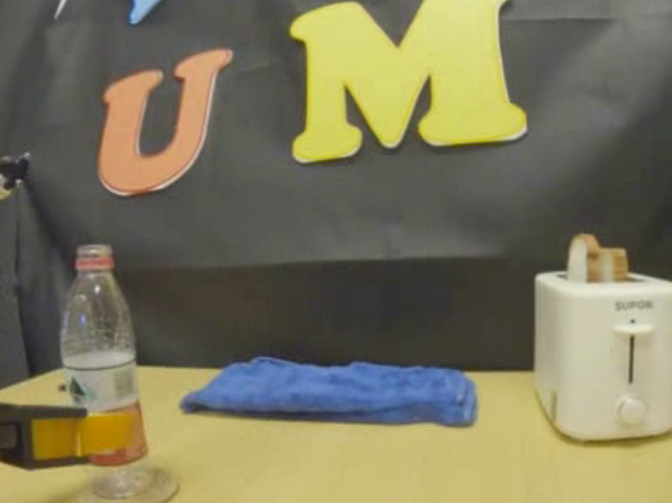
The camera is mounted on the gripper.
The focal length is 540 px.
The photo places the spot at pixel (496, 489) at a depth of 348 mm.
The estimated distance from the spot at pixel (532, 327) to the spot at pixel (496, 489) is 352 mm.
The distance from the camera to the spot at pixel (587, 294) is 416 mm.
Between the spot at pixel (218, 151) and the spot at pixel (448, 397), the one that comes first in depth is the spot at pixel (448, 397).
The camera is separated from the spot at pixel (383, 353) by 739 mm.
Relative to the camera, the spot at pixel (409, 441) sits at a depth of 474 mm.
